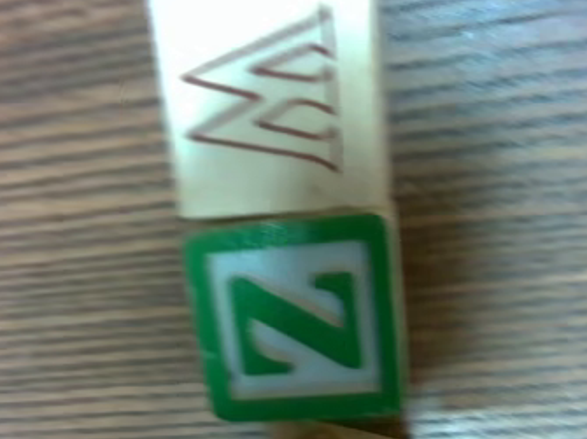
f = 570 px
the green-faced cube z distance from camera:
8.1 cm
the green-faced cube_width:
3.0 cm
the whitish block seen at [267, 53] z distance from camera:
7.3 cm
